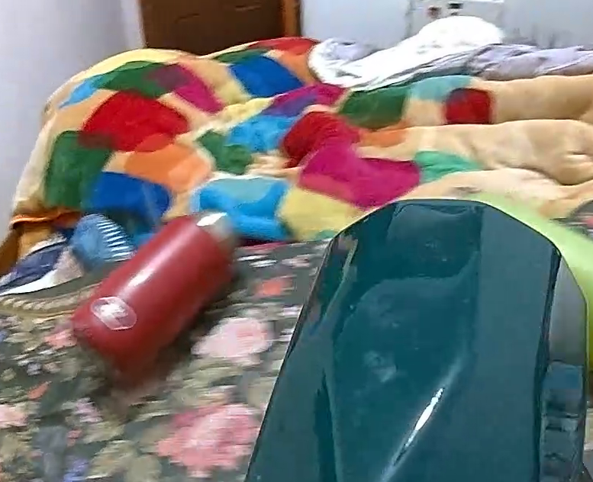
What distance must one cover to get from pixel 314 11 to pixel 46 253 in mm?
1675

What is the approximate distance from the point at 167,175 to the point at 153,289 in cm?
36.6

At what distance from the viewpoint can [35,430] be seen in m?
0.288

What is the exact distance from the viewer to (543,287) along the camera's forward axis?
81 mm

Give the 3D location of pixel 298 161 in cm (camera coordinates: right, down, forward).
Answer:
(-0.1, -11.5, 67.8)

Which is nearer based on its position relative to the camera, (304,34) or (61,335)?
(61,335)

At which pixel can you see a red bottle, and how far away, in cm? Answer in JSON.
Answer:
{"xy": [153, 302], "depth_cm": 26.8}

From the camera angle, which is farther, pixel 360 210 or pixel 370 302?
pixel 360 210

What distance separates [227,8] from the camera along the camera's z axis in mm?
2417

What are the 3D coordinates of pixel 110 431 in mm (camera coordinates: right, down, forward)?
(-119, 106, 253)

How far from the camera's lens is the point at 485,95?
0.697 m

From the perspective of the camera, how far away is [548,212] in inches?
19.93

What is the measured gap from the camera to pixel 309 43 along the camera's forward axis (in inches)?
41.28

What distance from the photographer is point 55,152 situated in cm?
68.8

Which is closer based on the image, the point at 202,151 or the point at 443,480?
the point at 443,480

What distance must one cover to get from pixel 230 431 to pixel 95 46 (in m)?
2.425

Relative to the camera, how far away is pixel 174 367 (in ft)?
0.927

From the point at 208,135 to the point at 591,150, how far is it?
57.1 cm

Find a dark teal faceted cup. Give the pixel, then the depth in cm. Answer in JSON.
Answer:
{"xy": [412, 428], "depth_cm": 6.3}
